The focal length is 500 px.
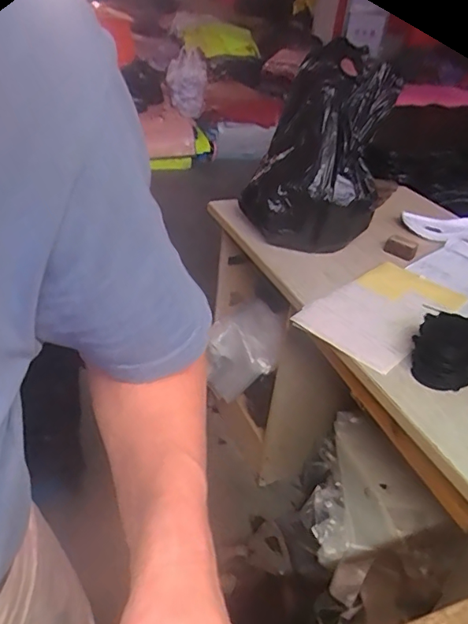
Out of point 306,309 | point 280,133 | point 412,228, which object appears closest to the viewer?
point 306,309

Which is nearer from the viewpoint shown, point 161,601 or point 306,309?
point 161,601

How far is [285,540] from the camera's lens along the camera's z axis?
4.369 ft

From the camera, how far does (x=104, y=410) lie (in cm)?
33.9

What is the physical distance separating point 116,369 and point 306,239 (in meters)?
0.91

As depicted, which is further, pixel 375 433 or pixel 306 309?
pixel 375 433

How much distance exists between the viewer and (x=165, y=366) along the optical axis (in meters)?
0.31

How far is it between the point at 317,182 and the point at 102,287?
3.099ft

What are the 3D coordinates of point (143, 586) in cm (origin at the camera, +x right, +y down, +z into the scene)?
(-4.0, 12.1, 22.2)

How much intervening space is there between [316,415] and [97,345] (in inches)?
50.88

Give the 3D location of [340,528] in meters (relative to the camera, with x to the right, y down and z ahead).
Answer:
(0.241, 0.489, 1.133)

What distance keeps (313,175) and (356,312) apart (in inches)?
13.34

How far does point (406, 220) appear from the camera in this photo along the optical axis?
4.775 ft

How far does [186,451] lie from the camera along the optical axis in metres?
0.28

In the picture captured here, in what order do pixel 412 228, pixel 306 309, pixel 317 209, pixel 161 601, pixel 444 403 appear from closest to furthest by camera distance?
pixel 161 601
pixel 444 403
pixel 306 309
pixel 317 209
pixel 412 228

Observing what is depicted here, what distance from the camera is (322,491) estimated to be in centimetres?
123.6

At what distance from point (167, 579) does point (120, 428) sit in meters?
0.11

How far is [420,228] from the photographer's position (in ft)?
4.68

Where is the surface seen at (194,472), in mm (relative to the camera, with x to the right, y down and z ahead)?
(-22, 87, 273)

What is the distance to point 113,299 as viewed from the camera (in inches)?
10.38

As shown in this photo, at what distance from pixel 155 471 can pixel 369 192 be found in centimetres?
99.0

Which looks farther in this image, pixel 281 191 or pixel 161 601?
pixel 281 191

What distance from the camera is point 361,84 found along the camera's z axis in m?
1.13
